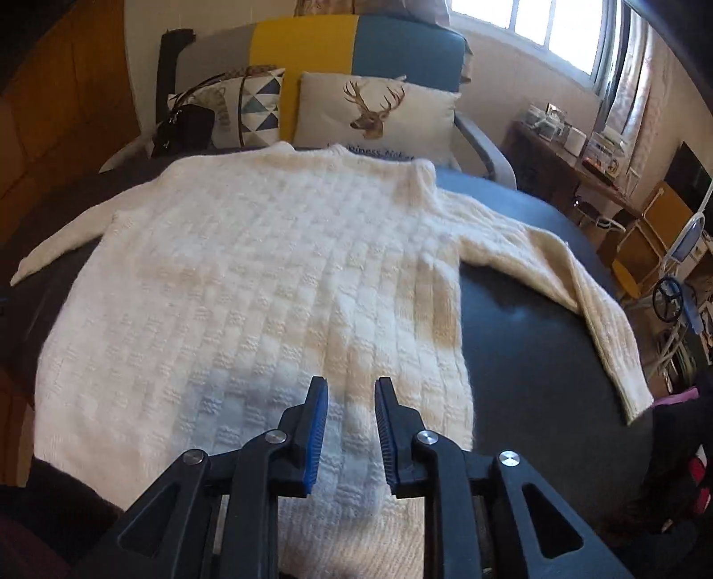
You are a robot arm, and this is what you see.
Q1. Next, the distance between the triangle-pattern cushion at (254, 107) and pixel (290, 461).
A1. I'd say 95.4 cm.

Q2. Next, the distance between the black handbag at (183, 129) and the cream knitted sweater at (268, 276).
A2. I'd say 82.6 cm.

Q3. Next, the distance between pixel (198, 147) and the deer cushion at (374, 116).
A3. I'd say 56.8 cm.

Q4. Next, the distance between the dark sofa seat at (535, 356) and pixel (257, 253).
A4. I'd say 27.8 cm.

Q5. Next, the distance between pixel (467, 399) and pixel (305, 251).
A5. I'd say 18.9 cm.

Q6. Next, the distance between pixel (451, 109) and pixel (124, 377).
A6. I'd say 97.9 cm.

